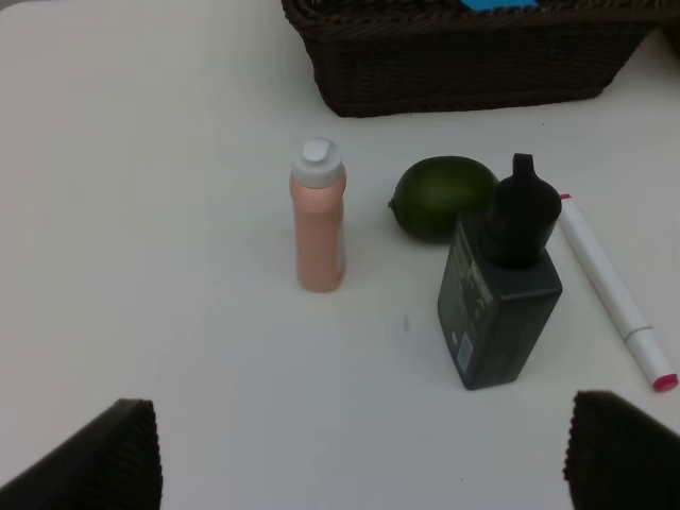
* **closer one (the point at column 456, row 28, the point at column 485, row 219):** the point at column 485, row 219
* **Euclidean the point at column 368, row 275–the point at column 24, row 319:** 22.6 centimetres
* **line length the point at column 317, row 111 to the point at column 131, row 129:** 15.4 centimetres
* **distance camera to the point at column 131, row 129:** 53.3 centimetres
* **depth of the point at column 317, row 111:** 55.0 centimetres
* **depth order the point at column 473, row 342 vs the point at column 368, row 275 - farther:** the point at column 368, row 275
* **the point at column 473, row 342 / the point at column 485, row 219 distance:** 7.2 centimetres
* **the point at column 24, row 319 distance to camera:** 42.1 centimetres
